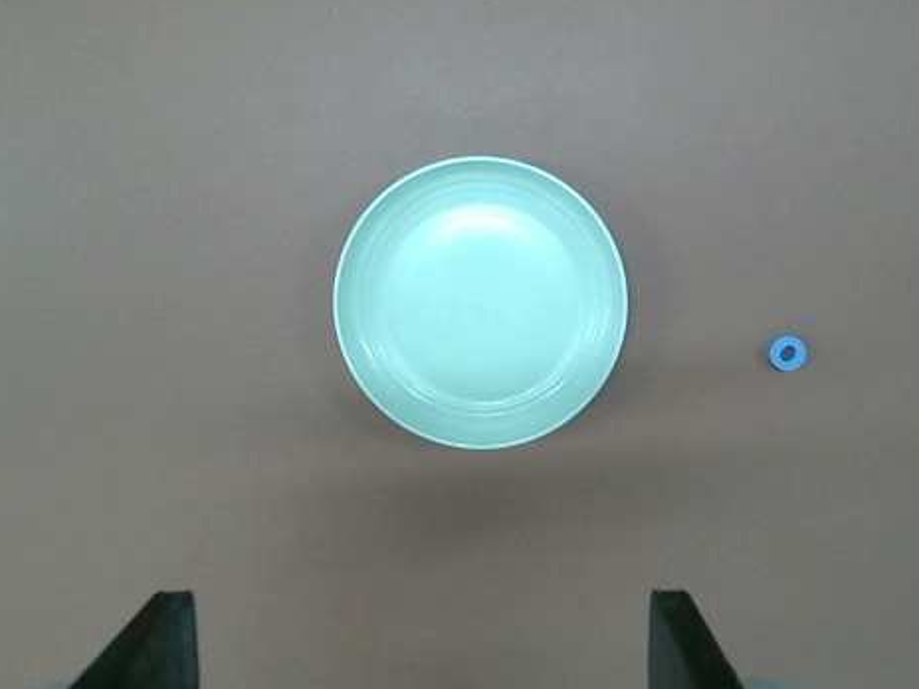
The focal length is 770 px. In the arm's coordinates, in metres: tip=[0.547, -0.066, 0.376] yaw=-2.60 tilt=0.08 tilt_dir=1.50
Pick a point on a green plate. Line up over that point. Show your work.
Green plate: pixel (478, 278)
Spot straight below the gripper: (484, 323)
Gap right in the image ≈ -0.004 m
Gap up in the image ≈ 0.032 m
Image right, in the arm's axes = (cos(yaw), sin(yaw)) = (cos(-2.60), sin(-2.60)) = (-0.857, -0.516)
Image up, in the arm's axes = (-sin(yaw), cos(yaw)) = (0.516, -0.857)
Move = gap right * image right + gap up * image up = -0.004 * (-0.857, -0.516) + 0.032 * (0.516, -0.857) = (0.020, -0.025) m
Target = tip + move = (0.547, -0.066) + (0.020, -0.025) = (0.567, -0.091) m
Length of the move = sqrt(0.020^2 + (-0.025)^2) = 0.032 m
Lined up already (within 0.02 m)? 0.032 >= 0.02, so no
